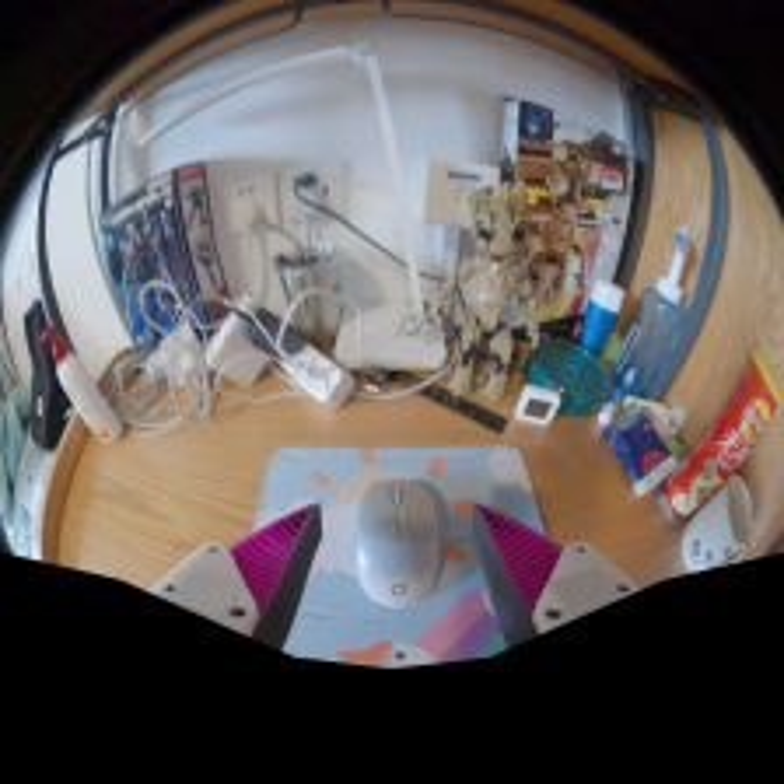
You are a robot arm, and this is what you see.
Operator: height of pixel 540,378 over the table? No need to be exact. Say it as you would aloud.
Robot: three centimetres
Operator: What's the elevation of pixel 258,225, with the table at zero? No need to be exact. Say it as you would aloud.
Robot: seventeen centimetres
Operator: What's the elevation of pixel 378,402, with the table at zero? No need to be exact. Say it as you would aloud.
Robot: zero centimetres
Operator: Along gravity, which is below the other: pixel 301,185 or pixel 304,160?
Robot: pixel 301,185
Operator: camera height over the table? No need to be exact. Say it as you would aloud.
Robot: twenty-six centimetres
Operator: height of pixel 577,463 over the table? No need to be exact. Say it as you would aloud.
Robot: zero centimetres
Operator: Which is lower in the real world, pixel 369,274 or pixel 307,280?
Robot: pixel 369,274
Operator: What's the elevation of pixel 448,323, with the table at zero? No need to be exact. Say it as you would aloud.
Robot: five centimetres
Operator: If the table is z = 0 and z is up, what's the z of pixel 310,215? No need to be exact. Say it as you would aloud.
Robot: seventeen centimetres
